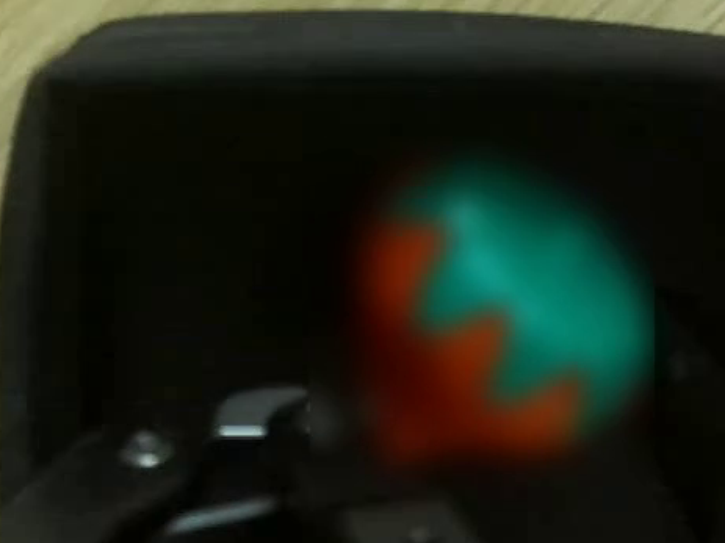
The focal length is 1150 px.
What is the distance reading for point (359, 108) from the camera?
0.607 feet

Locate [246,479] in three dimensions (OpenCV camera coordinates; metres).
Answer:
(-0.012, 0.022, 0.123)

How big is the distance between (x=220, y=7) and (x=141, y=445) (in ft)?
0.318

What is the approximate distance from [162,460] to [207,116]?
0.266ft

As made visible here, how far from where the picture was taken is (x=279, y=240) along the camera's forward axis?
189mm

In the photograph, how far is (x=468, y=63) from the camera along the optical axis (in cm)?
15.7

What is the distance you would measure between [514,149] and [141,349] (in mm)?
70

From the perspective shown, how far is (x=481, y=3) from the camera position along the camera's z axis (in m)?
0.198

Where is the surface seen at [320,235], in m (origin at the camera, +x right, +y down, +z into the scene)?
(-0.007, -0.006, 0.190)

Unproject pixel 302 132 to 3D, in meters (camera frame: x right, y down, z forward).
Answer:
(-0.010, -0.023, 0.185)

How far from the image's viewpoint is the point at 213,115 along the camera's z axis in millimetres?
183

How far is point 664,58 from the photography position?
158mm

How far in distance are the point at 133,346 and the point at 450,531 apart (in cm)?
10.4

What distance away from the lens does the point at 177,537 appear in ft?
0.374

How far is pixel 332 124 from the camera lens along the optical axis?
0.185m

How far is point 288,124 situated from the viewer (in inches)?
7.28
